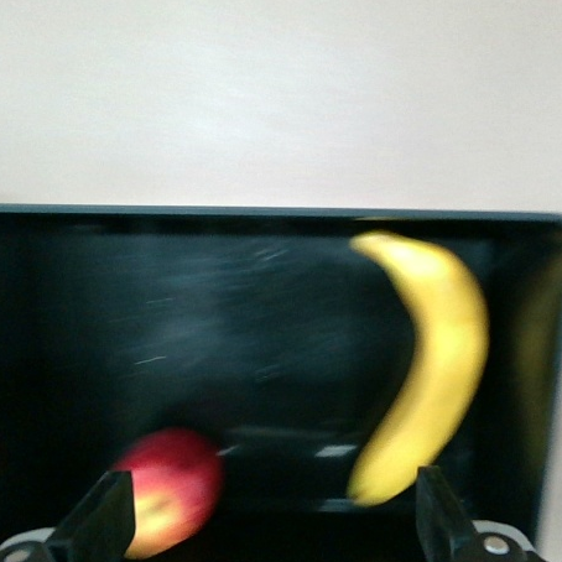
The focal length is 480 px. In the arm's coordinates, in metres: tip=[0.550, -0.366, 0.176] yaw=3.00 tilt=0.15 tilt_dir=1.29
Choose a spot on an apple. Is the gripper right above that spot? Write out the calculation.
Apple: at (168, 490)
Spot straight below the gripper: (298, 326)
Gap right in the picture ≈ -0.082 m
Gap up in the picture ≈ -0.089 m
Picture right, in the arm's axes = (cos(yaw), sin(yaw)) = (cos(3.00), sin(3.00)) = (-0.990, 0.141)
Picture up, in the arm's axes = (-sin(yaw), cos(yaw)) = (-0.141, -0.990)
Move = gap right * picture right + gap up * picture up = -0.082 * (-0.990, 0.141) + (-0.089) * (-0.141, -0.990) = (0.094, 0.077) m
New position = tip + move = (0.550, -0.366) + (0.094, 0.077) = (0.644, -0.289) m
Length of the move = sqrt(0.094^2 + 0.077^2) = 0.122 m
Lined up (within 0.02 m)? 0.122 >= 0.02, so no
